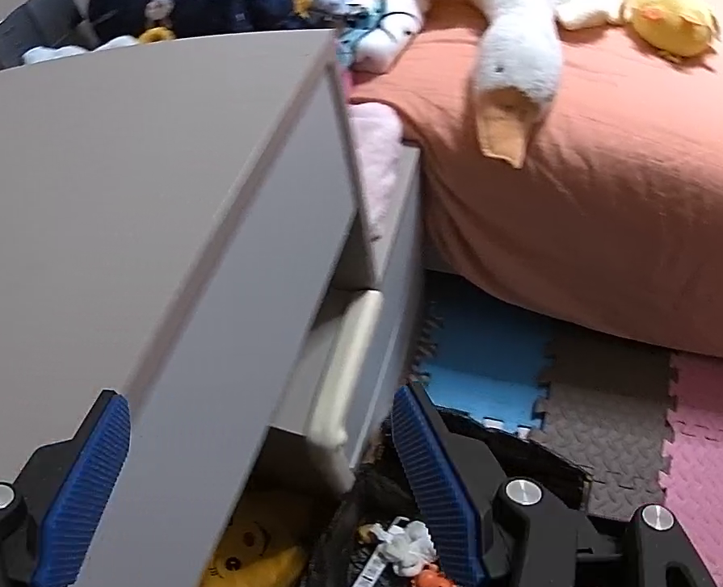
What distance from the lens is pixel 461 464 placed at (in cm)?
9.0

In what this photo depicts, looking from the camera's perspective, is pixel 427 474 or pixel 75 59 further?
pixel 75 59

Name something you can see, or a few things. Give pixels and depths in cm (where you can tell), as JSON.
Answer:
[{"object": "white plush goose", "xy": [507, 2], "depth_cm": 72.5}, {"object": "grey dresser", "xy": [64, 211], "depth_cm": 25.2}, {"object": "yellow plush chick", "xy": [669, 23]}]

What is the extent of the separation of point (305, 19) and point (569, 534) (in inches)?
26.46

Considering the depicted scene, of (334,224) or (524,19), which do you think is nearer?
(334,224)

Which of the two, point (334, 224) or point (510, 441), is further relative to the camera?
point (510, 441)

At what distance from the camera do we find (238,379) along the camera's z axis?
28.4cm

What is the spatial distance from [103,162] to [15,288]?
0.10 meters

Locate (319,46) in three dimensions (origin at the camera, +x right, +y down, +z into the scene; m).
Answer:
(-0.024, -0.172, 0.316)

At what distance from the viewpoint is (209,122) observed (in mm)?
280

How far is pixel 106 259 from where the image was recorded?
0.738ft

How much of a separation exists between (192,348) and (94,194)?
0.12 m

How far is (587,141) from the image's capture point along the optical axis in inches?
26.39

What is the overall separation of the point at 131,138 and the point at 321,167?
13.8 centimetres

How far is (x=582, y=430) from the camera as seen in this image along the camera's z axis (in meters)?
0.87

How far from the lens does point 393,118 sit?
704 millimetres

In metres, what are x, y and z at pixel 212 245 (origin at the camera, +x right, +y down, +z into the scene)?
(-0.070, -0.023, 0.228)

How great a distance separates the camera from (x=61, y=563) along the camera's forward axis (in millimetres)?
63
